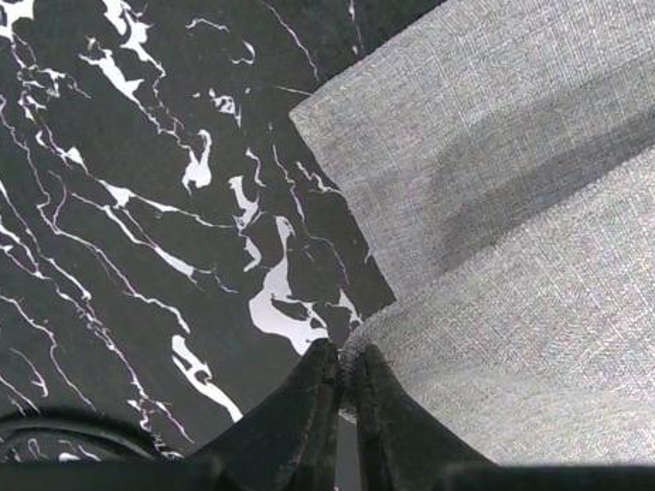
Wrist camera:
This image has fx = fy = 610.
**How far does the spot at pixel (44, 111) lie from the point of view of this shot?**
Approx. 21.6 centimeters.

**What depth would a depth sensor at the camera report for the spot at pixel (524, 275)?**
Approx. 18.1 centimeters.

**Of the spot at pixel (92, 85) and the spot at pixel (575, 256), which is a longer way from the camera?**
The spot at pixel (92, 85).

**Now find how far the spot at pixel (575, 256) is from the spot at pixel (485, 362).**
Approx. 4.6 centimeters.

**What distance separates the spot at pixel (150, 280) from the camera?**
Approx. 23.7 centimeters.

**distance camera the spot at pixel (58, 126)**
Approx. 21.8 centimeters.

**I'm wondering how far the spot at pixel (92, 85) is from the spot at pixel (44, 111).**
Approx. 2.3 centimeters.

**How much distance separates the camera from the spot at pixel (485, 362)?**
Approx. 19.8 centimeters.

